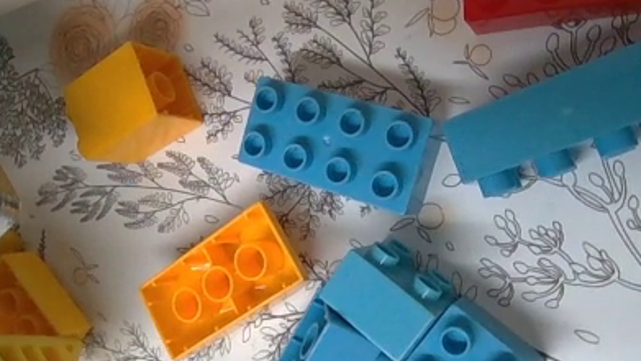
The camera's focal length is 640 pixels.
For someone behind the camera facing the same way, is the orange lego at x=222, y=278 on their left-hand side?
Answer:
yes
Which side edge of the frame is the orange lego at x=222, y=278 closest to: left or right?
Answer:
left
